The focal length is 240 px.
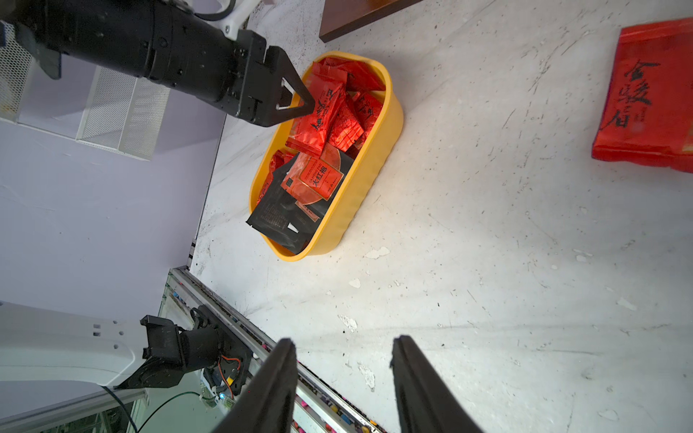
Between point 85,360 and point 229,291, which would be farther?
point 229,291

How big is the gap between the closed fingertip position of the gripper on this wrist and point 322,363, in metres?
0.27

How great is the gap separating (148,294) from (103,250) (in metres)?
0.15

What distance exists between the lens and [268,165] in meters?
0.37

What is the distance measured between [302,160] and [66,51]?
20.7 centimetres

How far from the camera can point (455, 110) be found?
271mm

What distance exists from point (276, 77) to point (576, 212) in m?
0.28

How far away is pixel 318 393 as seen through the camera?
337 mm

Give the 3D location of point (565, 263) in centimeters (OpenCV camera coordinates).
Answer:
(18.1, 4.0, 19.7)

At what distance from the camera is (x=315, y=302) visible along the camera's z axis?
0.34 metres

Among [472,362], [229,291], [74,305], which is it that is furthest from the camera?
[74,305]

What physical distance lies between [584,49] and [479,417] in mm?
316

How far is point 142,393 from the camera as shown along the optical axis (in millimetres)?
633

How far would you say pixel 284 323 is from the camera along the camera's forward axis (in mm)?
375

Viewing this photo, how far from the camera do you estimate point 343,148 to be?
0.30 metres

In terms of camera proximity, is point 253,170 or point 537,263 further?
point 253,170

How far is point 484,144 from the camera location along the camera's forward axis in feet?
0.81

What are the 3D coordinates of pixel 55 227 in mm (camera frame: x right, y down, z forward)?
(-580, 32, 491)

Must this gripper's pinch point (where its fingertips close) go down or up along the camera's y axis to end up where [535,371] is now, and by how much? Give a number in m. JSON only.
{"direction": "down", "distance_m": 0.071}

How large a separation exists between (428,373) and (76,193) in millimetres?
725

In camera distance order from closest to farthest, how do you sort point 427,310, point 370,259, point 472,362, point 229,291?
point 472,362 → point 427,310 → point 370,259 → point 229,291

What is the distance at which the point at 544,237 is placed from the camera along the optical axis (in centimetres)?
20.8

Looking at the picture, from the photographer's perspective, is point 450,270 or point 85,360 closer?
point 450,270

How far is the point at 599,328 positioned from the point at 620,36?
21.4 centimetres

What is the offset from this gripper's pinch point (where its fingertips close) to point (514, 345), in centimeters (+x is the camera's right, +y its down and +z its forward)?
(14.7, 5.7, 11.3)

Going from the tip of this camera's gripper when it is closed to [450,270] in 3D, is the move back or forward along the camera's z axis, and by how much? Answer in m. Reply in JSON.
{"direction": "forward", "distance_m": 0.152}

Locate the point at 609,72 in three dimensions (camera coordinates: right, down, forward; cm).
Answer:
(22.2, -10.7, 20.1)
